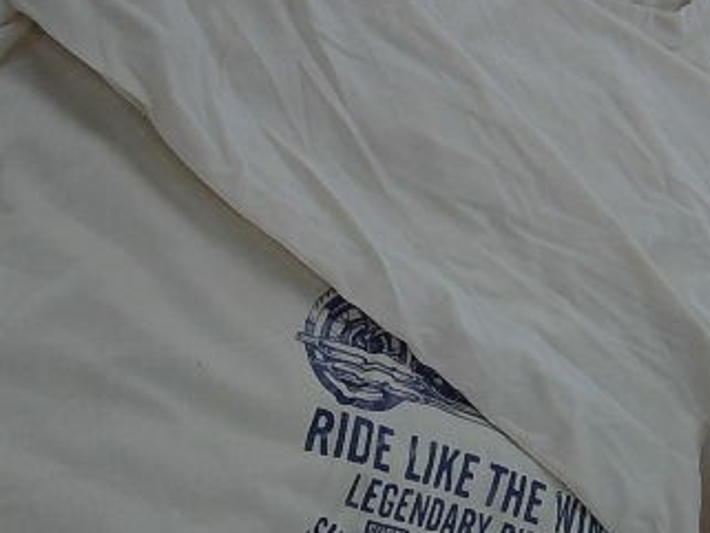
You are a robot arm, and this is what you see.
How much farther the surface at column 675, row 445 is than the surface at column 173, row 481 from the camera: 0.115 meters.
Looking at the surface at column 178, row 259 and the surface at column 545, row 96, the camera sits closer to the surface at column 178, row 259.
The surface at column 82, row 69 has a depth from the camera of 0.359 meters.
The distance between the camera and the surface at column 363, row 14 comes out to 0.420 meters.
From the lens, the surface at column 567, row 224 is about 0.448 meters away.
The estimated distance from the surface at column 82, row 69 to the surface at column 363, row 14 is 0.118 meters.
